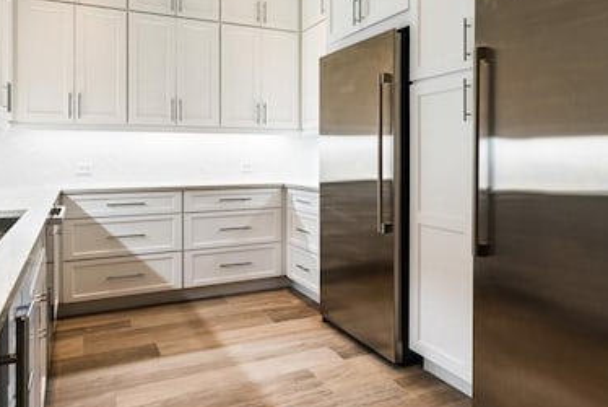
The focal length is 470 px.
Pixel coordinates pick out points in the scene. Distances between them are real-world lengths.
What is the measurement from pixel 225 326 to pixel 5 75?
2123mm

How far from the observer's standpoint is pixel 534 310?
170 cm

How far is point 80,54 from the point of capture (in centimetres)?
334

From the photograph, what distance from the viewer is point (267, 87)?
13.2ft

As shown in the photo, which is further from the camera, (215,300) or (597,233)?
(215,300)

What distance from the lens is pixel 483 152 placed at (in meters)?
1.82

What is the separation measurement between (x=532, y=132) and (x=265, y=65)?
278 cm

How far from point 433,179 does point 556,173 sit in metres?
0.73

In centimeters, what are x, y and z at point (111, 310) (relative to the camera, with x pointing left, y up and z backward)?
(137, -74, -340)

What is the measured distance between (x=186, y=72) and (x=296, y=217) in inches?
57.7

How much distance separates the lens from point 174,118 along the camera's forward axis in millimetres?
3696

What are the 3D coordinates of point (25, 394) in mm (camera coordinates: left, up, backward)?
(596, -402, -1037)

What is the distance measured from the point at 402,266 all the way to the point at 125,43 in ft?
8.58

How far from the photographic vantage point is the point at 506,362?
6.07 ft

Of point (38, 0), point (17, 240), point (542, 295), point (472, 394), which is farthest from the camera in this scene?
point (38, 0)

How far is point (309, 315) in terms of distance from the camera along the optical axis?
11.0 ft

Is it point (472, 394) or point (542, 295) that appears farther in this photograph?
point (472, 394)

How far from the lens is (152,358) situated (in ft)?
8.72

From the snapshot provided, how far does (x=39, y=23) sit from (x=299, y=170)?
2465 mm

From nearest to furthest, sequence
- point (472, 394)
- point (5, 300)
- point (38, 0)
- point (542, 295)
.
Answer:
1. point (5, 300)
2. point (542, 295)
3. point (472, 394)
4. point (38, 0)

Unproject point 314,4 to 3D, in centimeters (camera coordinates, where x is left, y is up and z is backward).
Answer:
(-9, 170, -385)

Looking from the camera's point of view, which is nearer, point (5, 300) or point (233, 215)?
point (5, 300)

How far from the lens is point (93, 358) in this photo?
8.68ft
